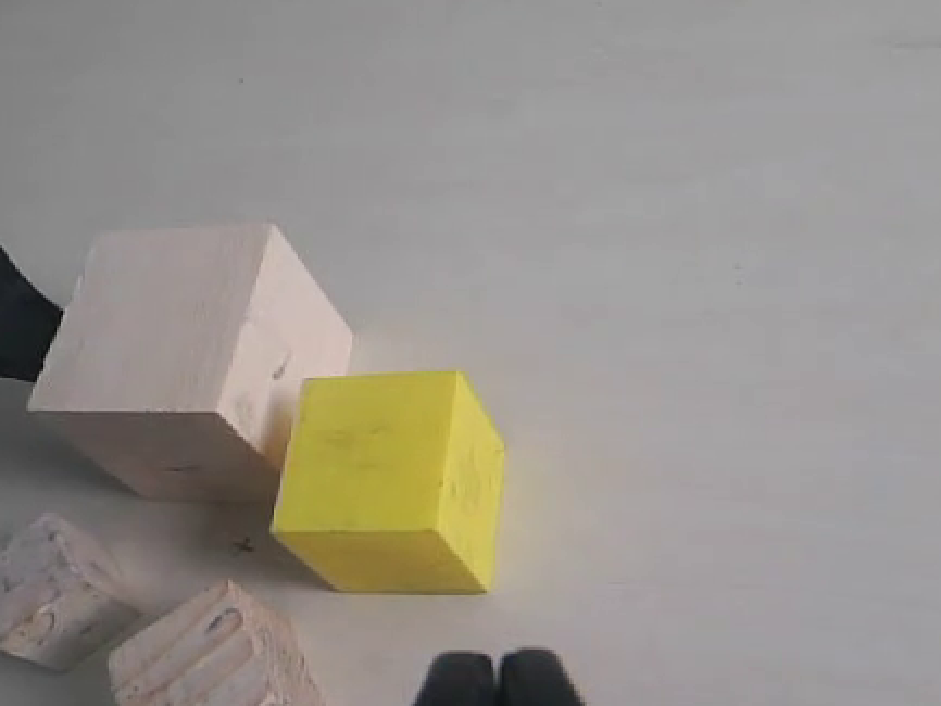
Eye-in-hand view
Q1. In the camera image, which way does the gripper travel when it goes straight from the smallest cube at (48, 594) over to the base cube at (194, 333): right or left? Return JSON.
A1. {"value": "right"}

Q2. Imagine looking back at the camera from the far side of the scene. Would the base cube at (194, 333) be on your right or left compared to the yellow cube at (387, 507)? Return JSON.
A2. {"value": "right"}

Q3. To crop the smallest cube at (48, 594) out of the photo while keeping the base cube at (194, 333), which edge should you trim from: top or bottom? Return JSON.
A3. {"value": "bottom"}

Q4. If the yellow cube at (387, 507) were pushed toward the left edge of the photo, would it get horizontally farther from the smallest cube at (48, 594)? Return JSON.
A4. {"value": "no"}

